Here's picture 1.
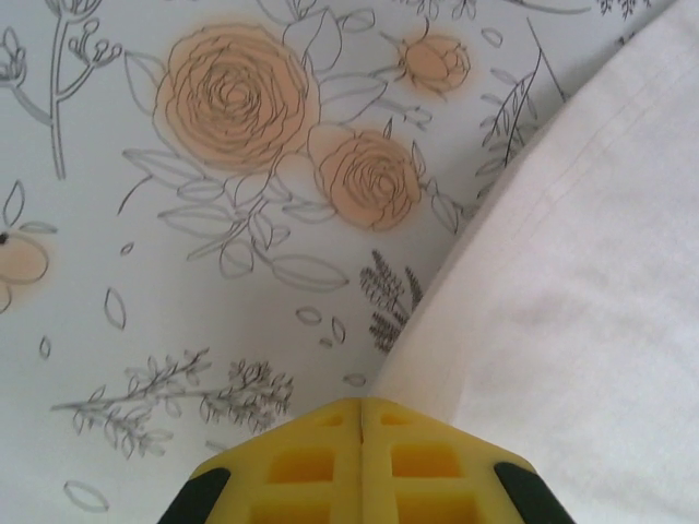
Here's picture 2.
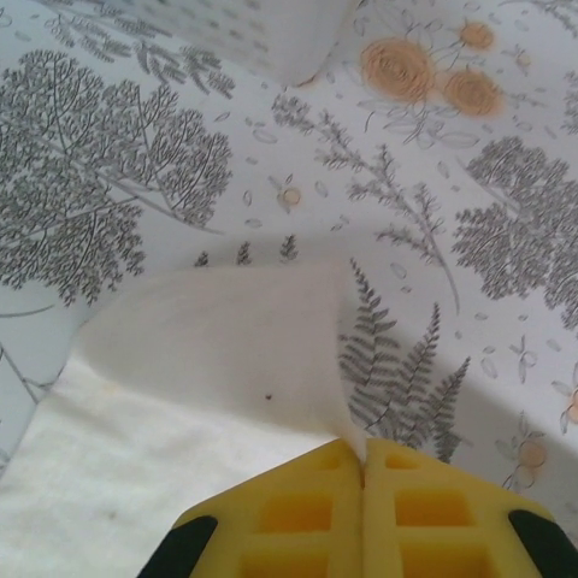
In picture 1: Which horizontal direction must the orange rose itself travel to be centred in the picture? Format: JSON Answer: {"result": "right"}
